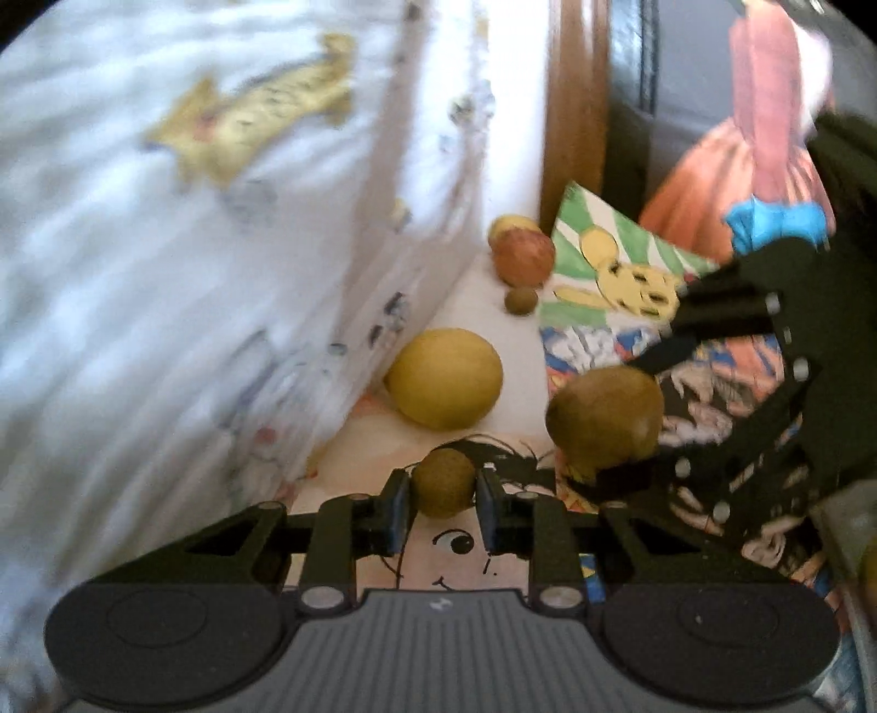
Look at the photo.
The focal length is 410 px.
From this photo, how wide is the yellow lemon in millimetres? No need to be exact. 56 millimetres.
quick check: the white printed pillow or the yellow lemon closer to cam? The white printed pillow.
Measure the yellow lemon near (445, 378) to the white printed pillow near (191, 219), straight line. Answer in millimetres. No need to be exact. 153 millimetres.
For this photo, is the small brown round fruit near (442, 483) or the red apple closer to the camera? The small brown round fruit.
Estimate how far from the lens the wooden post is. Answer in millimetres. No need to be exact. 378 millimetres.
i need the depth for the yellow fruit near (508, 222)
Answer in millimetres. No need to be exact. 421 millimetres.
